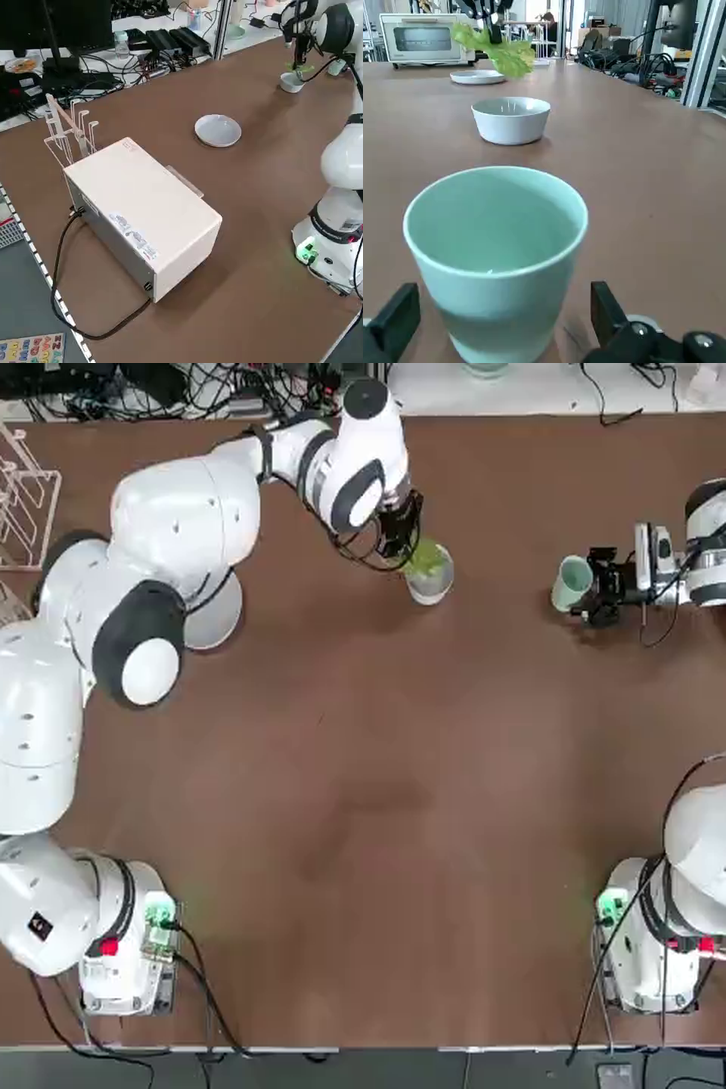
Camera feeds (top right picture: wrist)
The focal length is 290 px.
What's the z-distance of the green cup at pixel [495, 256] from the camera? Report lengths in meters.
roughly 0.175 meters
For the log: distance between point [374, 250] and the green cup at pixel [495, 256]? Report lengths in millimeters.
roughly 108 millimeters
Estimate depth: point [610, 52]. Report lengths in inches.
roughly 52.4 inches
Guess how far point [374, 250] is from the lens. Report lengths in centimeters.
roughly 21.4 centimeters
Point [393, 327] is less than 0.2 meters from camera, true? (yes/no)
yes
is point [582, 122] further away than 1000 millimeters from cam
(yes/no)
no
